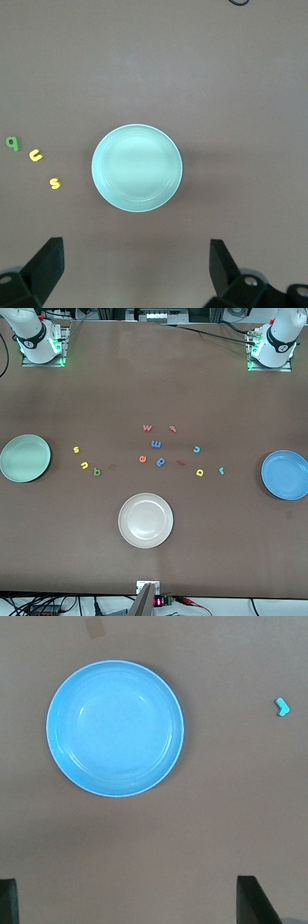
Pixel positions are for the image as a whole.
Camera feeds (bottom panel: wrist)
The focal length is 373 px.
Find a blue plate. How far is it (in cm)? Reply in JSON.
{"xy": [116, 728], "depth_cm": 55.3}
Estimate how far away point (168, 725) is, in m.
0.546
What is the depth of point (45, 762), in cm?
56.8
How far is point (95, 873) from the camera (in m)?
0.595
